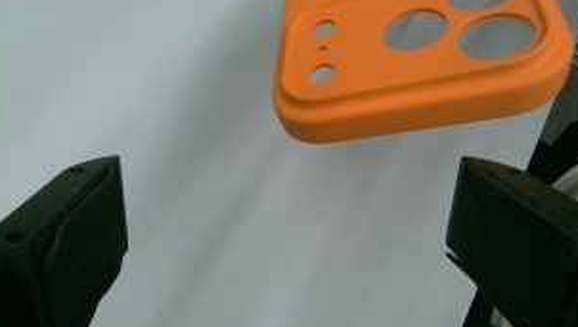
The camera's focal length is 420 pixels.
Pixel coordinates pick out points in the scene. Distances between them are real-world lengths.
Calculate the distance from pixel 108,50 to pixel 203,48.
2.4 in.
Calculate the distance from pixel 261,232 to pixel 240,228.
0.5 in.
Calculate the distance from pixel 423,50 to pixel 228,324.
6.9 in.
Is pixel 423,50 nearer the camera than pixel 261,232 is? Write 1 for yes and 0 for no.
1
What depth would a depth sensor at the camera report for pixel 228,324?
8.7 in.
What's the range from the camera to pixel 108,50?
10.5 in.
